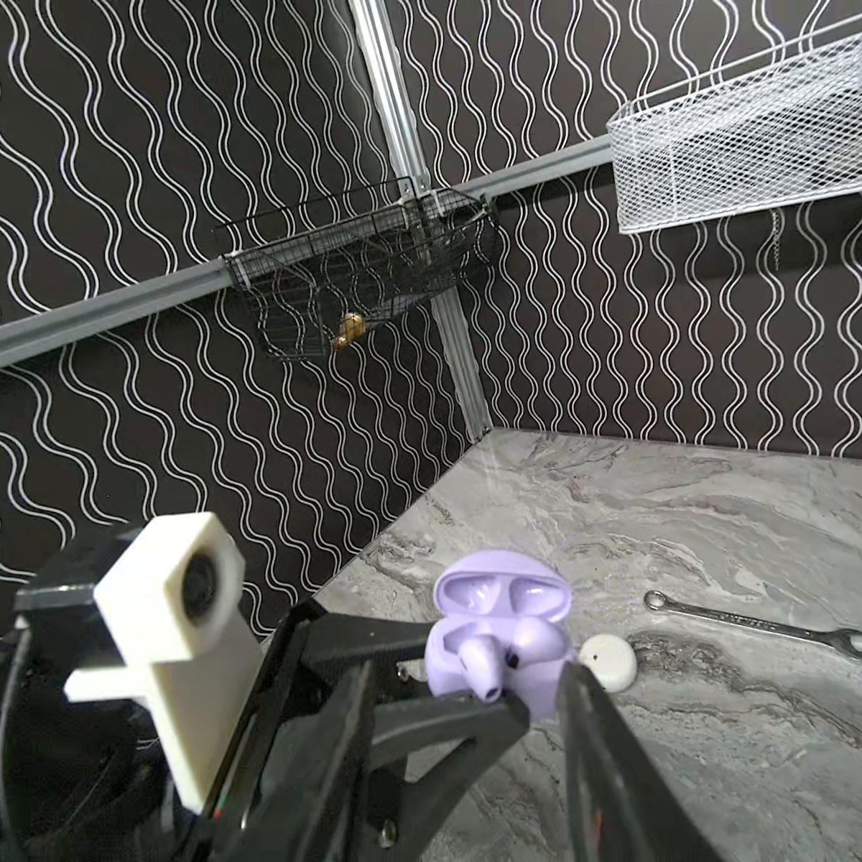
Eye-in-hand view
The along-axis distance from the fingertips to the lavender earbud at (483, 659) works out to 0.038m.
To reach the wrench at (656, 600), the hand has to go right.
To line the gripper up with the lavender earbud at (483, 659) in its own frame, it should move 0.007m to the right and 0.039m down.
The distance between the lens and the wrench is 0.482m.
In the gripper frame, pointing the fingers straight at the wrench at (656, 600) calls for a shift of 0.195m to the right and 0.281m down.
